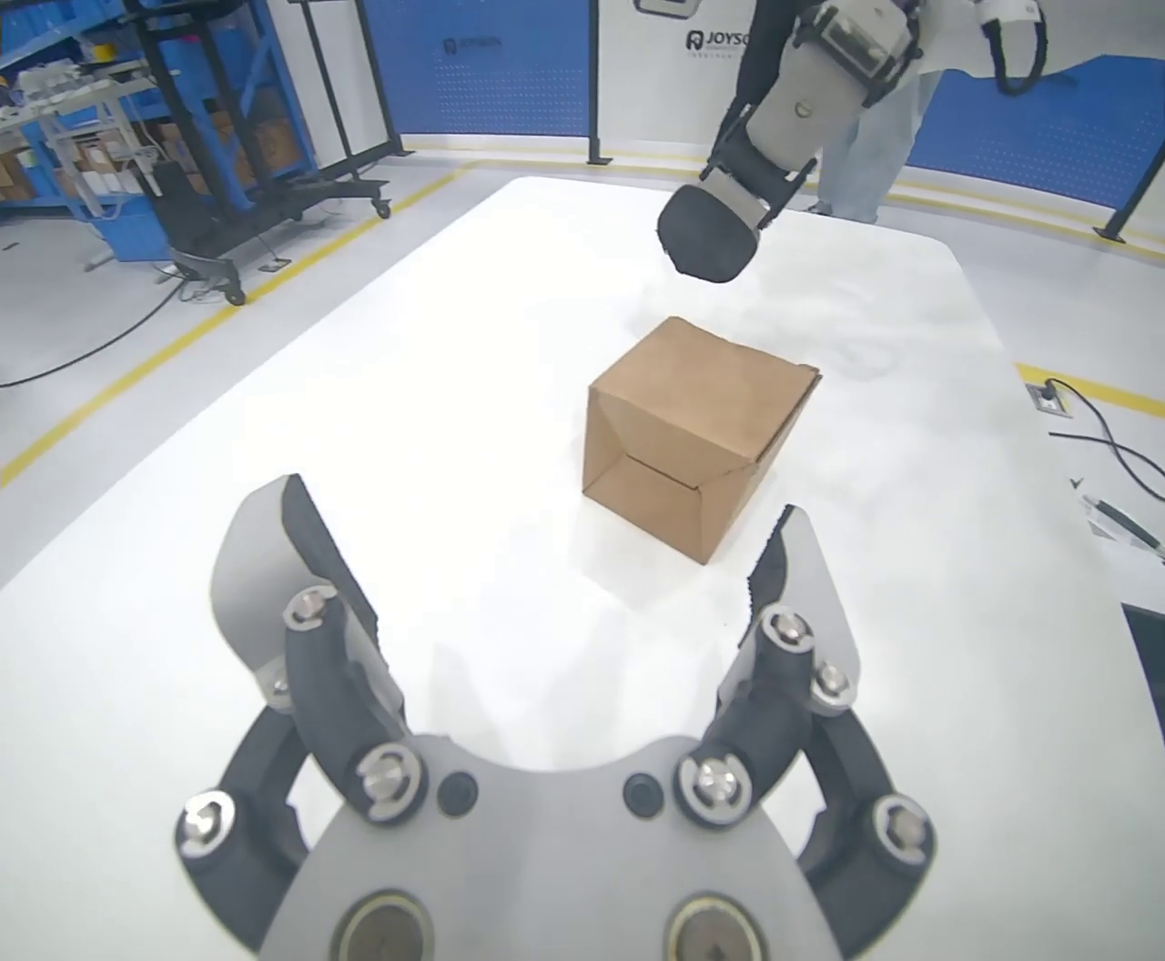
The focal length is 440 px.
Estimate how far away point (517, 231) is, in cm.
51.9
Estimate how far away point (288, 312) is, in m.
1.646
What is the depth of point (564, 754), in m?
0.176
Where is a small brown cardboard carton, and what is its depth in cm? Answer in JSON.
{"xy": [695, 438], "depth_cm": 18.2}
